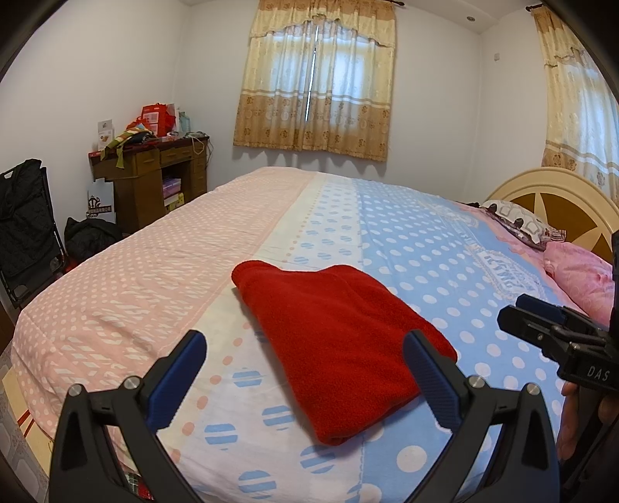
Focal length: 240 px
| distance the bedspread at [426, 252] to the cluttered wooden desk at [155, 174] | 183 centimetres |
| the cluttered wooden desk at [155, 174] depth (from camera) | 147 centimetres |
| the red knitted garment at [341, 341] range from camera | 21 centimetres |
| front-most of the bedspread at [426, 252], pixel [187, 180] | the bedspread at [426, 252] |
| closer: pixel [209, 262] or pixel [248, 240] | pixel [209, 262] |
